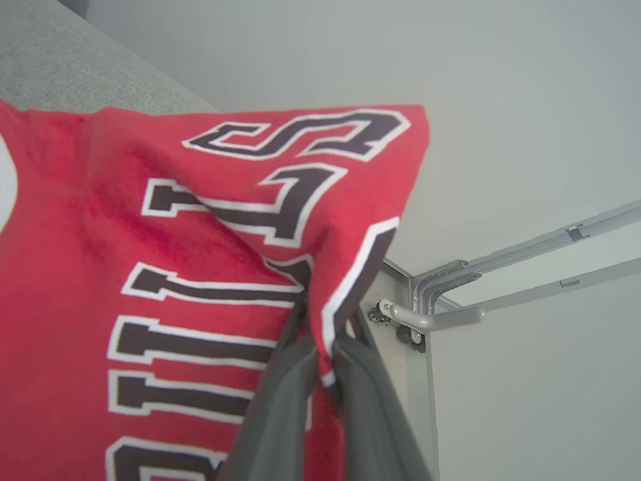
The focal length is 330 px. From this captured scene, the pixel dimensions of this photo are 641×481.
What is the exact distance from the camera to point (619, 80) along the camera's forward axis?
46.4 cm

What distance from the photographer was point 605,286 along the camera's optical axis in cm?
68.6

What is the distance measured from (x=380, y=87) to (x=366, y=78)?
2.5cm

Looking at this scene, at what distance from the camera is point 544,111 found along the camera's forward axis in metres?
0.510

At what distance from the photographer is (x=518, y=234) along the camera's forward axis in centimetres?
70.7

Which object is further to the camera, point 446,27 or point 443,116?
point 443,116

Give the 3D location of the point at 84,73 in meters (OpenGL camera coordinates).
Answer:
(-0.184, 0.130, -0.260)

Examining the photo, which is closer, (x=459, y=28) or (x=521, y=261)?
(x=459, y=28)

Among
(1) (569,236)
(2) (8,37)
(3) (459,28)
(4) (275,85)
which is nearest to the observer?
(2) (8,37)

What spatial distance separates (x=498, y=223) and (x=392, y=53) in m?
0.413

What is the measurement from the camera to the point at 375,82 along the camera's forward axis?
507mm

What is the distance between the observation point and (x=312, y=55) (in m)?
0.489

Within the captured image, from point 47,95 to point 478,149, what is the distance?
575 mm

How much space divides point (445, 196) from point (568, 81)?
0.826 ft

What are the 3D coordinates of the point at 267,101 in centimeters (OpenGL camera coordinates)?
(-8.6, 22.3, -54.9)

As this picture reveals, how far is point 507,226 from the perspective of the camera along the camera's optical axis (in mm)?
693

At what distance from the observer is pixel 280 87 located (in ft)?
1.735

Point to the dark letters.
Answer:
[214, 290]
